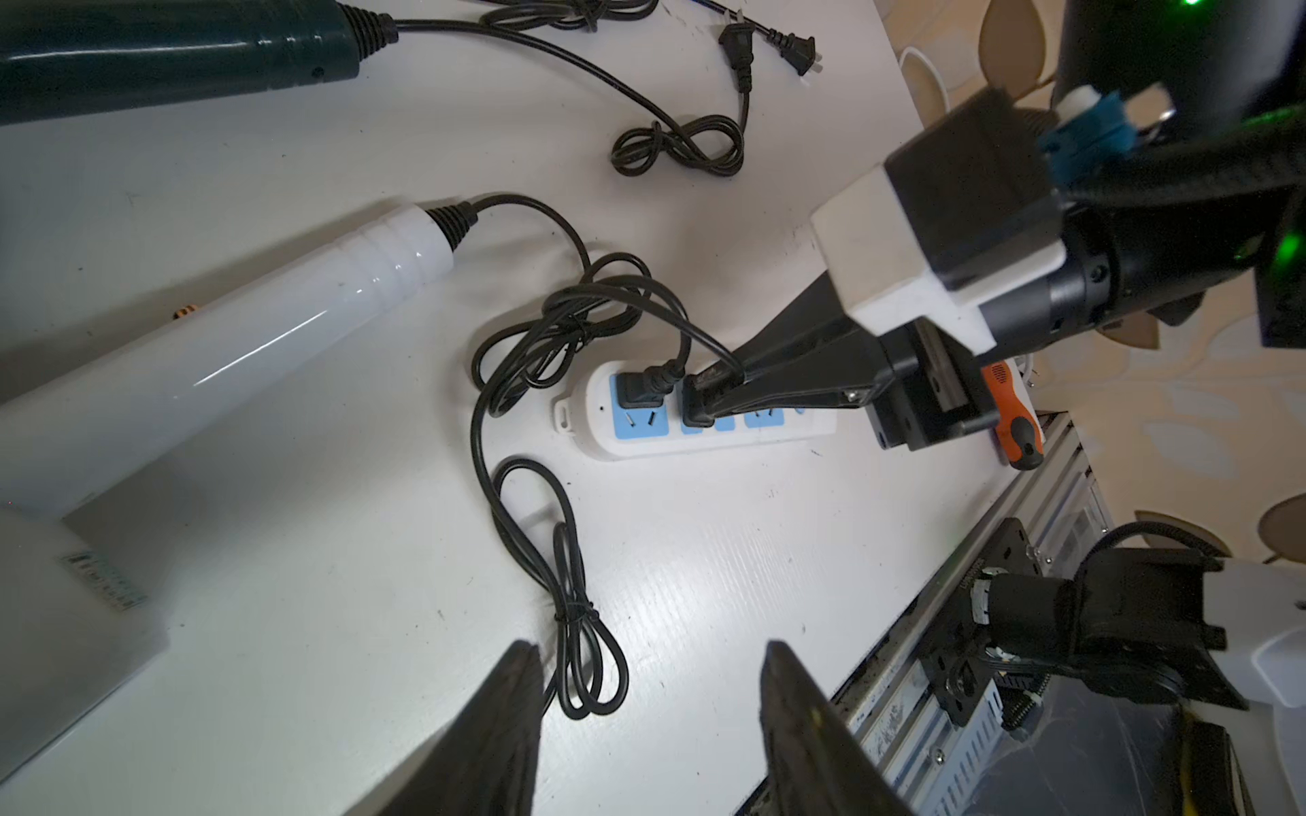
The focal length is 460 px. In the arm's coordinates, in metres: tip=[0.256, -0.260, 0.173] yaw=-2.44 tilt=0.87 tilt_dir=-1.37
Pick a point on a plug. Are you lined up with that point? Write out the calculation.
Plug: at (696, 419)
Going straight down, the gripper lands at: (496, 593)
Gap right in the image: about 0.086 m
Gap up in the image: about 0.082 m
Image right, in the arm's axes = (cos(yaw), sin(yaw)) = (cos(-2.44), sin(-2.44)) = (-0.764, -0.645)
Image up, in the arm's axes = (-sin(yaw), cos(yaw)) = (0.645, -0.764)
Move = gap right * image right + gap up * image up = 0.086 * (-0.764, -0.645) + 0.082 * (0.645, -0.764) = (-0.013, -0.118) m
New position = tip + move = (0.256, -0.260) + (-0.013, -0.118) = (0.243, -0.378) m
Distance to move = sqrt((-0.013)^2 + (-0.118)^2) = 0.119 m
Lined up (within 0.02 m)? 0.119 >= 0.02, so no
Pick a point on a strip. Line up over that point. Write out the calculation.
Strip: at (637, 444)
Going straight down, the gripper lands at: (496, 593)
Gap right in the image: about 0.060 m
Gap up in the image: about 0.070 m
Image right, in the arm's axes = (cos(yaw), sin(yaw)) = (cos(-2.44), sin(-2.44)) = (-0.764, -0.645)
Image up, in the arm's axes = (-sin(yaw), cos(yaw)) = (0.645, -0.764)
Move = gap right * image right + gap up * image up = 0.060 * (-0.764, -0.645) + 0.070 * (0.645, -0.764) = (-0.001, -0.092) m
New position = tip + move = (0.256, -0.260) + (-0.001, -0.092) = (0.255, -0.352) m
Distance to move = sqrt((-0.001)^2 + (-0.092)^2) = 0.092 m
Lined up before the move (within 0.02 m)? 0.092 >= 0.02, so no
